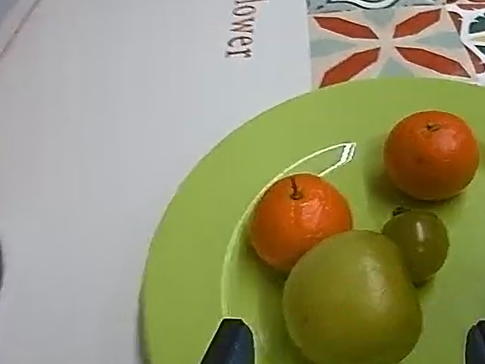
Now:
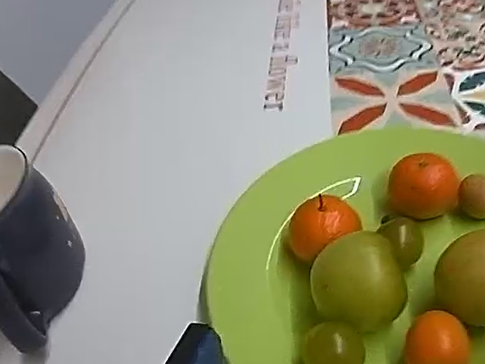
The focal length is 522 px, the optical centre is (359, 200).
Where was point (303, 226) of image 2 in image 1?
[270, 221]
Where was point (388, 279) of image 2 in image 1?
[395, 305]
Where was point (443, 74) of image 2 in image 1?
[447, 12]
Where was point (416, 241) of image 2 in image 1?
[437, 239]
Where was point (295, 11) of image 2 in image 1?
out of view
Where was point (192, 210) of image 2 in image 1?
[134, 191]
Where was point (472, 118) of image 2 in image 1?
out of view
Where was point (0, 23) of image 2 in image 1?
out of view
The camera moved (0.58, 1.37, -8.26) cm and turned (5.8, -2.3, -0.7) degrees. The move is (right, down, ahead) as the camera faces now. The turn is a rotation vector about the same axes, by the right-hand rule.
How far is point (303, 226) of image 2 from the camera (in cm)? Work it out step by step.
In image 1: (270, 221)
Lens distortion: small
Without the rotation = (270, 221) rotated by (-5.8, 2.3, 0.7) degrees = (290, 273)
Parallax in y = 273 - 226 = 47 px
Pixels from centre = 273 - 200 = 73 px
Depth = (focal length * move down - pixels from centre * move ahead) / parallax = (522 * 1.37 - 73 * (-8.26)) / 47 = (715.14 - (-602.98)) / 47 = 1318.12 / 47 = 28.0 cm
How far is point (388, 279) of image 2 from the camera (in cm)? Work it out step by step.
In image 1: (395, 305)
Lens distortion: small
Without the rotation = (395, 305) rotated by (-5.8, 2.3, 0.7) degrees = (416, 362)
Parallax in y = 362 - 279 = 83 px
Pixels from centre = 362 - 200 = 162 px
Depth = (focal length * move down - pixels from centre * move ahead) / parallax = (522 * 1.37 - 162 * (-8.26)) / 83 = (715.14 - (-1338.12)) / 83 = 2053.26 / 83 = 24.7 cm
